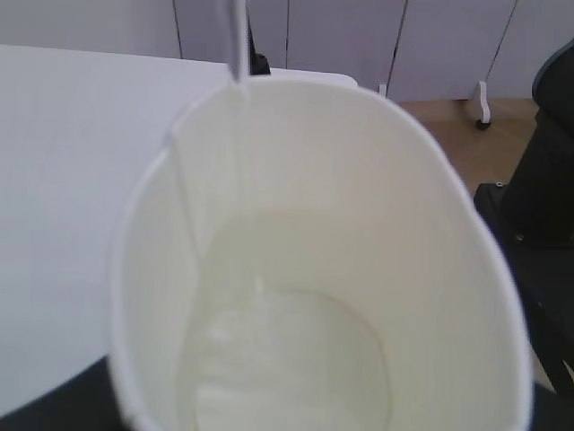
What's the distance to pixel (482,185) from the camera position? Estimated at 481 mm.
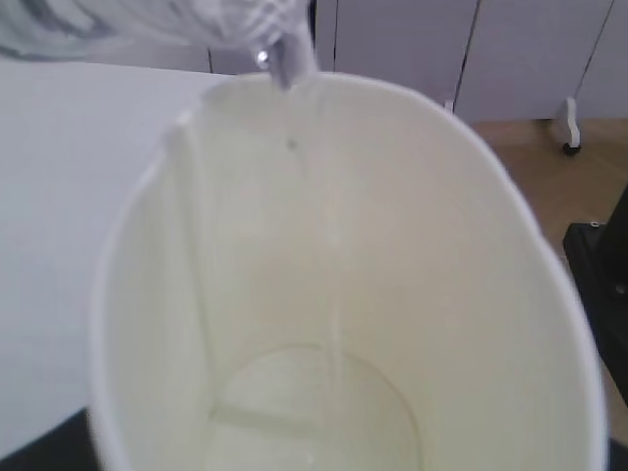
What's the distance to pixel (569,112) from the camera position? Estimated at 1783 mm.
